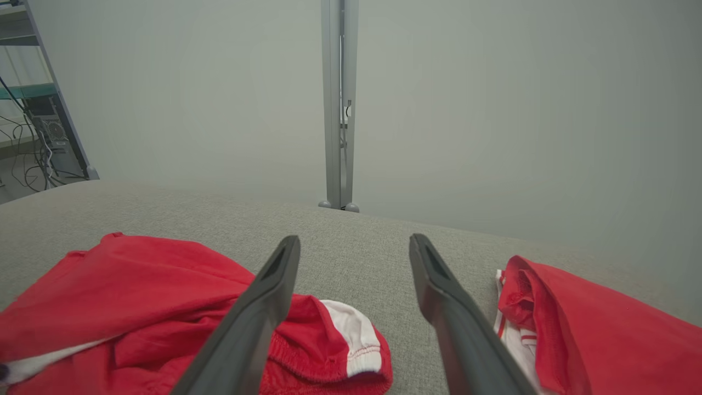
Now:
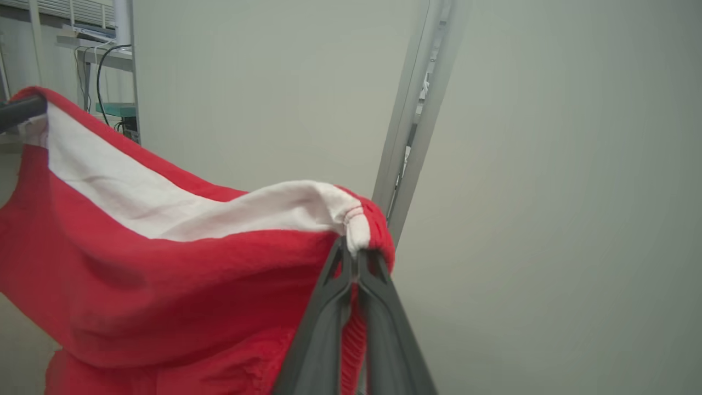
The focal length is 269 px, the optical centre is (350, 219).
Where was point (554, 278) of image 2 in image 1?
[463, 53]
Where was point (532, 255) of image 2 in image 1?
[444, 41]
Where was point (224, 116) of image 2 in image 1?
[138, 23]
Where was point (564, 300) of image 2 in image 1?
[474, 69]
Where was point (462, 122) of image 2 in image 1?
out of view
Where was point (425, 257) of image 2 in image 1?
[369, 82]
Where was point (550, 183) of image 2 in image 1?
out of view
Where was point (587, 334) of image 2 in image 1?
[494, 89]
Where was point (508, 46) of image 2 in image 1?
out of view
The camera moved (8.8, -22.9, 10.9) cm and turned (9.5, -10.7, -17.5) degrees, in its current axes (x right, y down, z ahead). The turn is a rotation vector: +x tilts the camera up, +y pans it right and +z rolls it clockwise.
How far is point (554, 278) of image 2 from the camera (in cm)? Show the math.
In image 1: (463, 53)
Lens distortion: small
With the camera's turn undone = (463, 53) rotated by (-9.5, 10.7, 17.5) degrees = (557, 143)
Shift in y = 143 − 278 = -135 px
Pixels from centre = 143 − 219 = -76 px
Depth = (focal length × move down − pixels from centre × move ahead) ÷ shift = (269 × (-22.9) − (-76) × 10.9) ÷ (-135) = (-6160.1 − (-828.4)) ÷ (-135) = -5331.7 ÷ (-135) = 39.5 cm
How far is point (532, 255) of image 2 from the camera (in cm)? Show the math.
In image 1: (444, 41)
Lens distortion: small
With the camera's turn undone = (444, 41) rotated by (-9.5, 10.7, 17.5) degrees = (539, 128)
Shift in y = 128 − 255 = -127 px
Pixels from centre = 128 − 219 = -91 px
Depth = (focal length × move down − pixels from centre × move ahead) ÷ shift = (269 × (-22.9) − (-91) × 10.9) ÷ (-127) = (-6160.1 − (-991.9)) ÷ (-127) = -5168.2 ÷ (-127) = 40.7 cm
